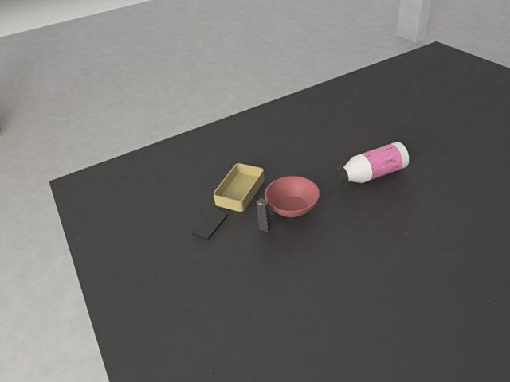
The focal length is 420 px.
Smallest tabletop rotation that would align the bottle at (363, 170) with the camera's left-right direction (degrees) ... 23 degrees
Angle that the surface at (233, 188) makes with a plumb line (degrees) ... 89 degrees
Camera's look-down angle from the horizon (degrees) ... 40 degrees
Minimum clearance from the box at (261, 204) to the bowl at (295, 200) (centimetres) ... 1.4 centimetres
